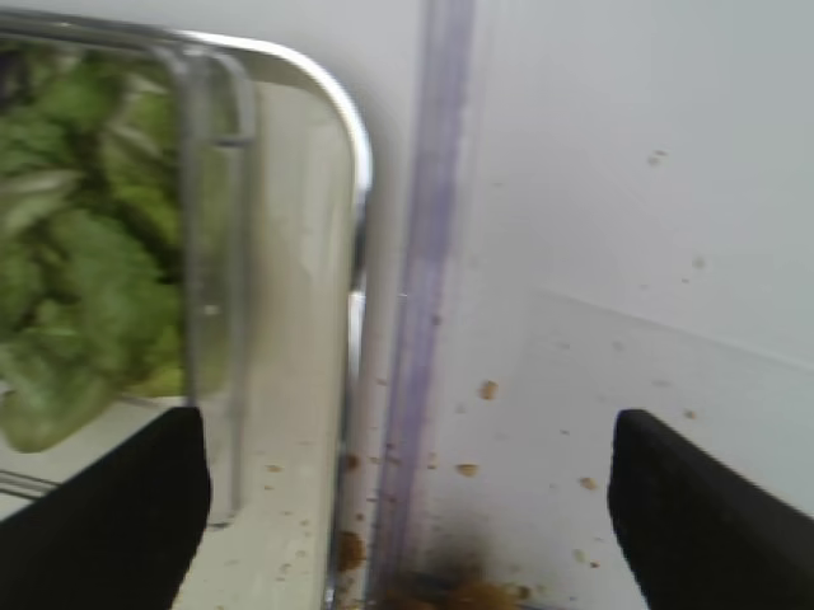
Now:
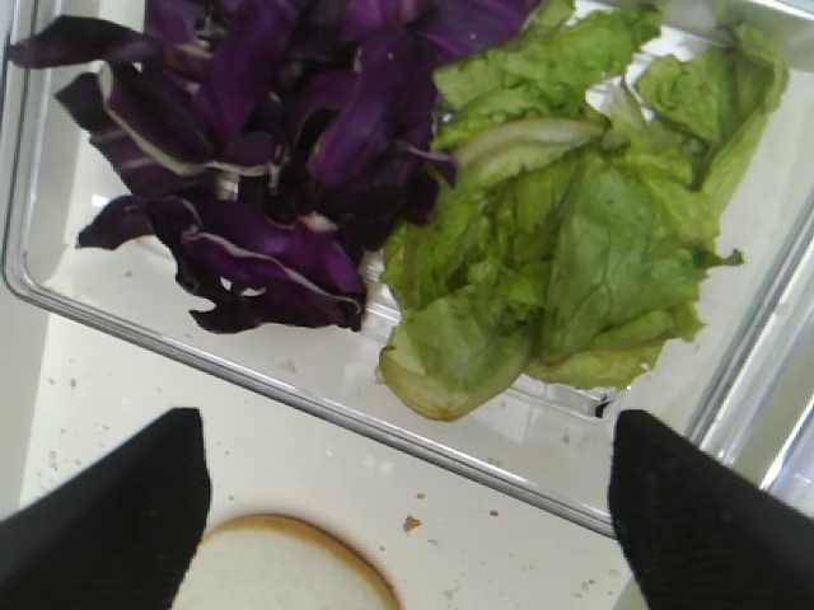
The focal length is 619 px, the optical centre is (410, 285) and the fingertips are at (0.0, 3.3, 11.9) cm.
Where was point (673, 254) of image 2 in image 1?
[148, 275]
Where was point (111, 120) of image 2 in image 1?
out of view
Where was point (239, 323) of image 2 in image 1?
out of view
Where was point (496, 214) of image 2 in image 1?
[42, 258]
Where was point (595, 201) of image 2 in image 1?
[79, 238]
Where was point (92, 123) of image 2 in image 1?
out of view
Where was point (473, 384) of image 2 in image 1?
[54, 414]
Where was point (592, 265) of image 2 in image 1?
[93, 295]
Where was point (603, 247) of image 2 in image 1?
[99, 277]
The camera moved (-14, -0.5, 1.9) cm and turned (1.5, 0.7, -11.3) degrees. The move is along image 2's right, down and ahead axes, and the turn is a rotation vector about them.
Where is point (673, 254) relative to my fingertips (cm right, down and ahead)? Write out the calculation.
In image 1: (148, 275)
Lens distortion: small
Corrected for the turn = (148, 275) rotated by (-1.5, -0.7, 11.3) degrees = (145, 239)
Shift in x = 145 − 673 = -528 px
Pixels from centre = 145 − 410 = -265 px
Depth = (focal length × move right − pixels from centre × move ahead) / shift = (619 × (-14) − (-265) × 1.9) / (-528) = (-8666 − (-503.5)) / (-528) = -8162.5 / (-528) = 15.5 cm
Right of the camera = (x − centre x) × depth / focal length = (673 − 410) × 15.5 / 619 = 6.6 cm
Down from the camera = (y − centre y) × depth / focal length = (254 − 285) × 15.5 / 619 = -0.8 cm
Offset = (right, down, depth) − fingertips = (6.6, -0.8, 15.5) − (0.0, 3.3, 11.9) = (6.6, -4.1, 3.6) cm
Between the fingers? no
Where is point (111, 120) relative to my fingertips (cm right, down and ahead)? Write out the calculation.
In image 1: out of view, so can't triangulate
Depth by eye ≈ 17.6 cm
Right of the camera = (x − centre x) × depth / focal length = (111 − 410) × 17.6 / 619 = -8.5 cm
Down from the camera = (y − centre y) × depth / focal length = (120 − 285) × 17.6 / 619 = -4.7 cm
Offset = (right, down, depth) − fingertips = (-8.5, -4.7, 17.6) − (0.0, 3.3, 11.9) = (-8.5, -8.0, 5.7) cm
Between the fingers? no
